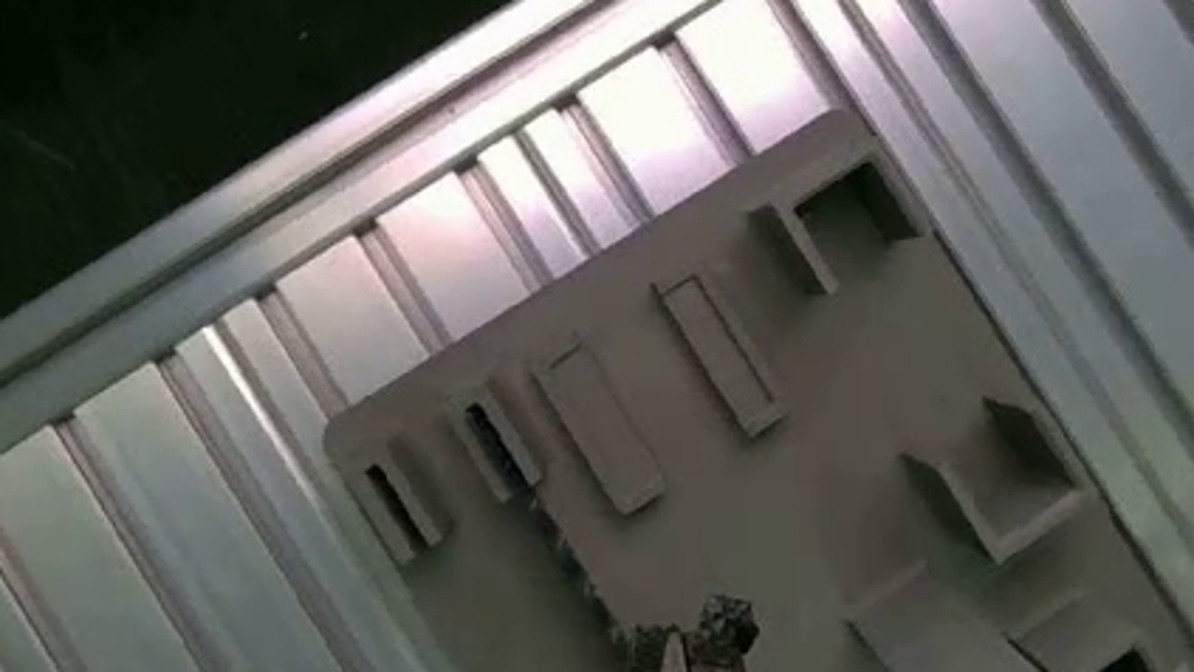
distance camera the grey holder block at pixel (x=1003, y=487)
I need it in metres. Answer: That's 0.361 metres.
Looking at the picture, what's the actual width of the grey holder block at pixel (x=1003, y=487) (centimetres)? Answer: Approximately 3.9 centimetres.
